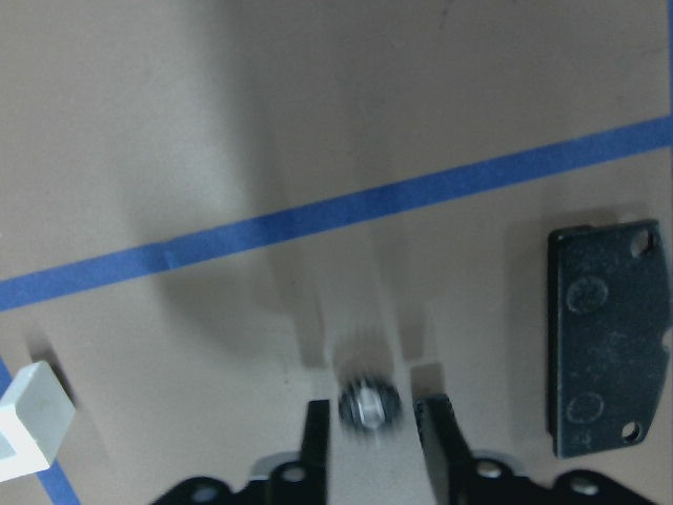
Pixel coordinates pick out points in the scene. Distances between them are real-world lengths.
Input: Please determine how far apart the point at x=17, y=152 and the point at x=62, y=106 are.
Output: 0.020 m.
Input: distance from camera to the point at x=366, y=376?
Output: 0.176 m.
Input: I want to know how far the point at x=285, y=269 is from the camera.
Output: 0.161 m.
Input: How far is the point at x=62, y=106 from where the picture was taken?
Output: 0.140 m.
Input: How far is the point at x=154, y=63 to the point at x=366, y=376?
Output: 0.122 m.
